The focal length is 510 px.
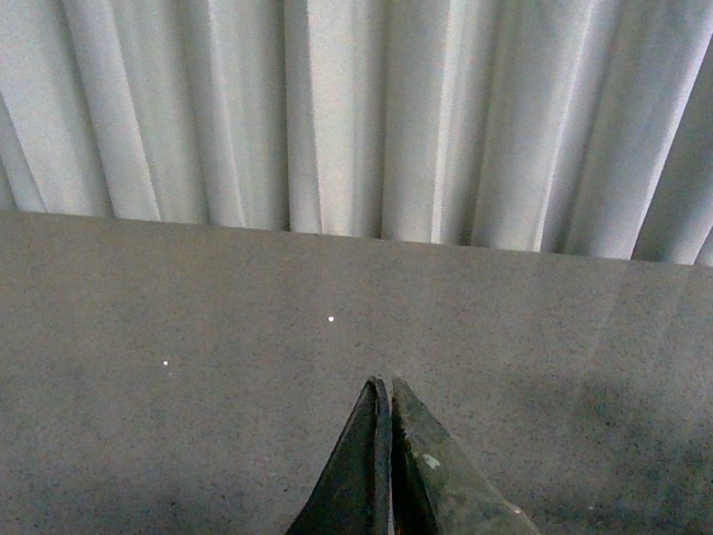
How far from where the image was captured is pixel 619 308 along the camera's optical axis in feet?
1.89

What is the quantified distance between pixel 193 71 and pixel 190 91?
0.03 meters

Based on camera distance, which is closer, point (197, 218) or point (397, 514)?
point (397, 514)

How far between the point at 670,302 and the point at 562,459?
310 millimetres

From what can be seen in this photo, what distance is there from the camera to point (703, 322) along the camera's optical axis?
0.56 m

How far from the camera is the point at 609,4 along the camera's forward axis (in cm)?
54.3

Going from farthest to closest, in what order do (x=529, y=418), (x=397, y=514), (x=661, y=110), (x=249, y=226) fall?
(x=249, y=226)
(x=661, y=110)
(x=529, y=418)
(x=397, y=514)

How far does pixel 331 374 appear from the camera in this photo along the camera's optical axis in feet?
1.51

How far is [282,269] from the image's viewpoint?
24.89 inches

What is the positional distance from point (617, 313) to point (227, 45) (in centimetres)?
54.3

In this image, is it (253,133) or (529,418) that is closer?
(529,418)

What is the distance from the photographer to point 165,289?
0.58 metres

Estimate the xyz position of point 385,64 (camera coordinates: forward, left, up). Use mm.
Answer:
(607, -33, 240)

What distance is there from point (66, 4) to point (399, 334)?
535 millimetres

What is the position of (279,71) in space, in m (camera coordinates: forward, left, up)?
(0.624, 0.094, 0.239)

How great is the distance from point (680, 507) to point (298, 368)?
312mm

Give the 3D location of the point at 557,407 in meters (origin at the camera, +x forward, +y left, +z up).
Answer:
(0.435, -0.172, -0.121)

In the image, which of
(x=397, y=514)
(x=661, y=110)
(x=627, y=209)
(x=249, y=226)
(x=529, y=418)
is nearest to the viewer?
(x=397, y=514)

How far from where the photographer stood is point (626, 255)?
26.63 inches

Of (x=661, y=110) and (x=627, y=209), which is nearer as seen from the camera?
(x=661, y=110)

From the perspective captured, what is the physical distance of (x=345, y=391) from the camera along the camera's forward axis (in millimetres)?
442

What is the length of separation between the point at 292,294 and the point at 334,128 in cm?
21.3

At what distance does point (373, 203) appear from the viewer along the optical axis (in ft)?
2.29
